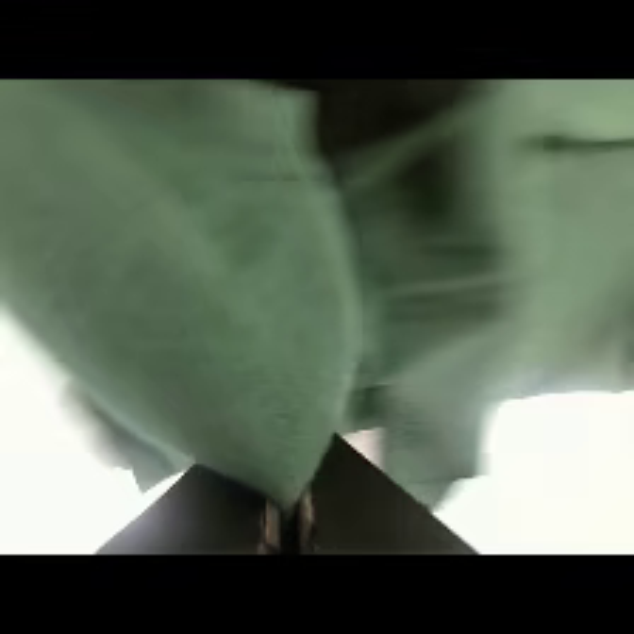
[INFO] pixel 550,536 distance to camera (meters): 0.511
[INFO] straight-line distance pixel 513,527 to pixel 550,536 (meters): 0.055
[INFO] pixel 513,527 z-depth (meters): 0.476
